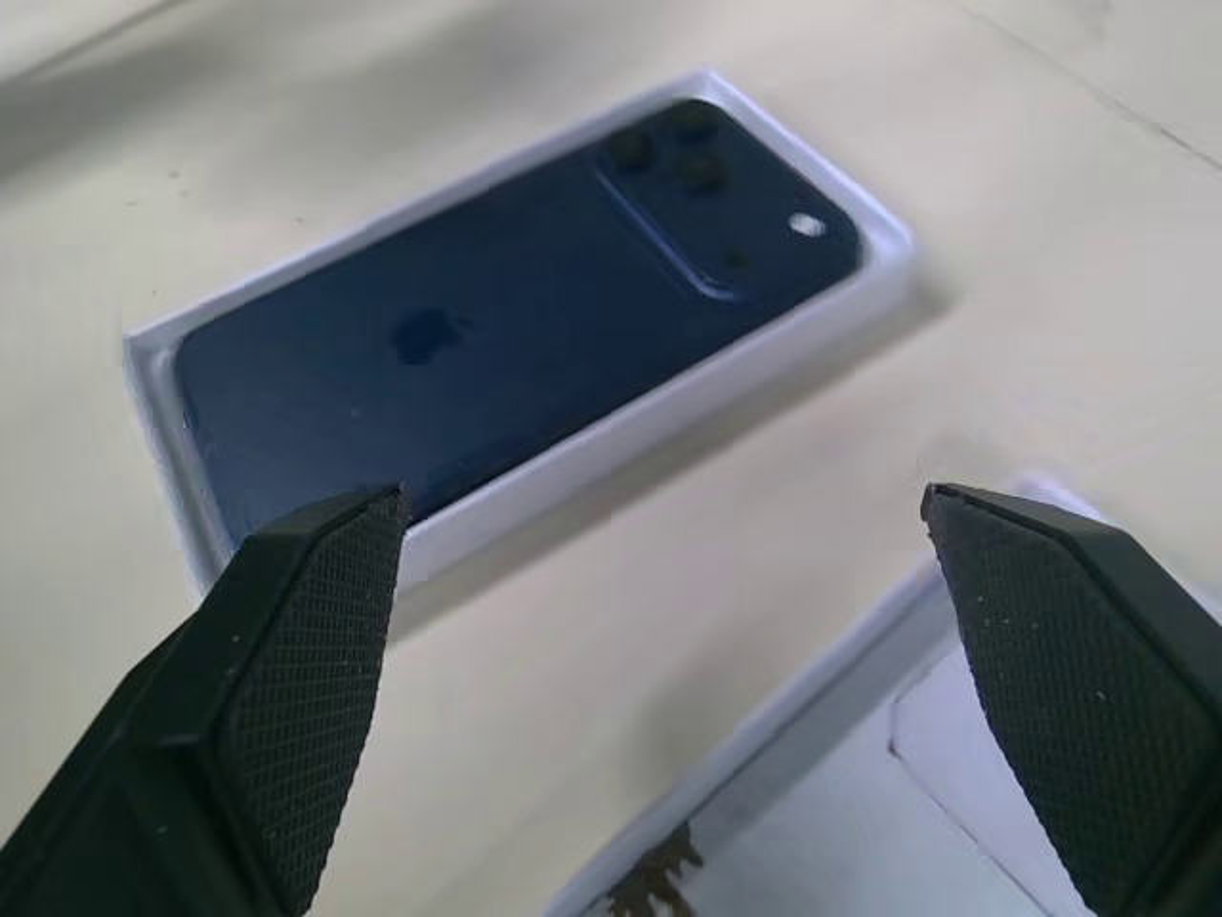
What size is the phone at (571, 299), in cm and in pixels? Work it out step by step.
Physical size ≈ 16.2 cm
Edges: (202, 473), (814, 186)
Size in pixels = √((814 − 202)² + (473 − 186)²) = 676 px
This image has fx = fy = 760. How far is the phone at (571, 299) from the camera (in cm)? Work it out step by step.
Distance from the camera = focal length × physical size ÷ size in pixels = 760 × 16.2 ÷ 676 = 18.2 cm
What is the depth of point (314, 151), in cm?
25.1
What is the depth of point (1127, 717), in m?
0.064
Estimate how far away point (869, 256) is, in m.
0.187
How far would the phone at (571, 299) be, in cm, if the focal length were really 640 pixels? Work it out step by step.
Distance from the camera = focal length × physical size ÷ size in pixels = 640 × 16.2 ÷ 676 = 15.3 cm
